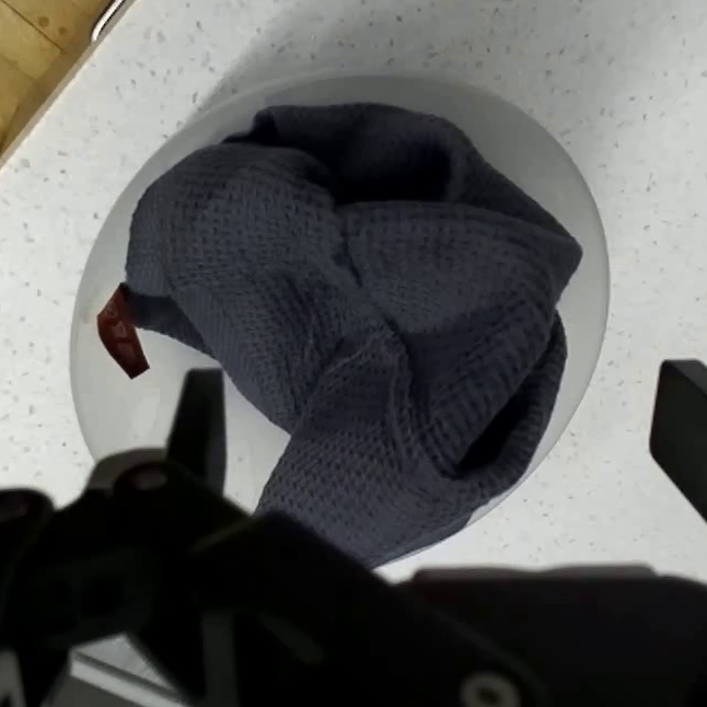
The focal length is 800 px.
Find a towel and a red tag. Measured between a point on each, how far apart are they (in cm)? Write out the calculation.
Towel: at (392, 304), depth ≈ 29.0 cm
Red tag: at (123, 335), depth ≈ 29.4 cm
Gap in the image plane ≈ 9.9 cm
Depth gap = 29.4 - 29.0 = 0.4 cm
Total distance = sqrt(gap in the image plane^2 + depth gap^2) = sqrt(9.9^2 + 0.4^2) = 9.9 cm
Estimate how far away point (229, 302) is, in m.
0.313
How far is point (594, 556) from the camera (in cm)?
48.7
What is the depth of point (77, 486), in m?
0.381
